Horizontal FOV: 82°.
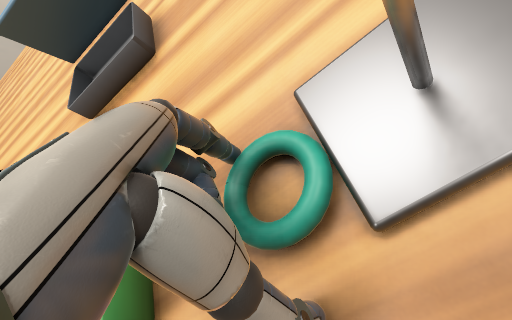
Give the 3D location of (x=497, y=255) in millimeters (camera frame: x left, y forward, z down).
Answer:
(-93, 113, 37)

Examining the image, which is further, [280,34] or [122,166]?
[280,34]

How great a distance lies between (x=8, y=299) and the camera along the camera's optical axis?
47 mm

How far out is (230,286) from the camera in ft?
0.299

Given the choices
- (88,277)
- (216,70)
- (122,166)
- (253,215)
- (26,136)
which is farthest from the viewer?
(26,136)

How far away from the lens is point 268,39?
0.253 meters

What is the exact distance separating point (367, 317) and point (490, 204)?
71 mm

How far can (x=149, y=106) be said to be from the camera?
0.366ft

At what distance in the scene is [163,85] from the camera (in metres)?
0.338

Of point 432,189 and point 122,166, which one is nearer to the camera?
point 122,166

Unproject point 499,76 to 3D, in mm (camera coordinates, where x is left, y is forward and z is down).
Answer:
(-107, 129, -37)

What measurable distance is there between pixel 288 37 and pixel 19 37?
1.281 feet

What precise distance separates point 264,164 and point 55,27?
0.403 m

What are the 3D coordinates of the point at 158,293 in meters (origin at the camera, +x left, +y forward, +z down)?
(0.071, 0.214, 0.097)

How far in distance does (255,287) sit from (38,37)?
1.598 ft

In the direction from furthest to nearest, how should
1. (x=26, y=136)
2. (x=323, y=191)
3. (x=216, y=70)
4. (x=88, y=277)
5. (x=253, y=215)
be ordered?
(x=26, y=136) > (x=216, y=70) > (x=253, y=215) > (x=323, y=191) > (x=88, y=277)

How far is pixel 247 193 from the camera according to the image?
0.640ft

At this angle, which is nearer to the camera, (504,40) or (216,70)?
(504,40)

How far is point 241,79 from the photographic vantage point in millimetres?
254

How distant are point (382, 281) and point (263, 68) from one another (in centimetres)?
17.8

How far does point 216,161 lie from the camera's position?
9.13 inches

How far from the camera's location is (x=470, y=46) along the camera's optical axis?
0.141 metres

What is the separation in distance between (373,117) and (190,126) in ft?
0.316
